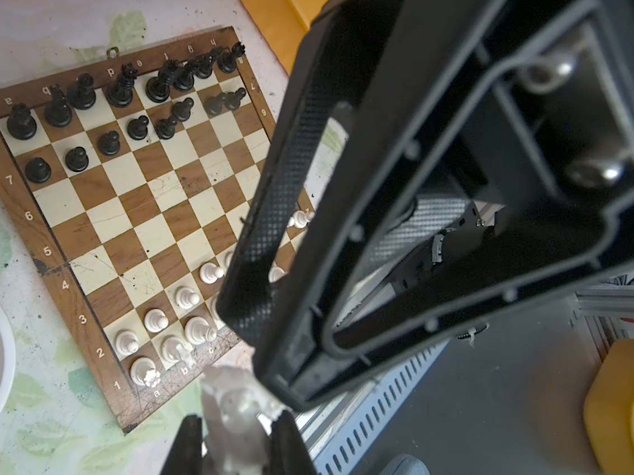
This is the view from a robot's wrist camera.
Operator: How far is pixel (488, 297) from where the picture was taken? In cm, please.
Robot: 8.6
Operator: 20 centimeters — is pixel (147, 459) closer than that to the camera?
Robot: no
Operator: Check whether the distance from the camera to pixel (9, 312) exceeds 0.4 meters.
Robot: no
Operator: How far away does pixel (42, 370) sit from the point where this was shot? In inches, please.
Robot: 9.0
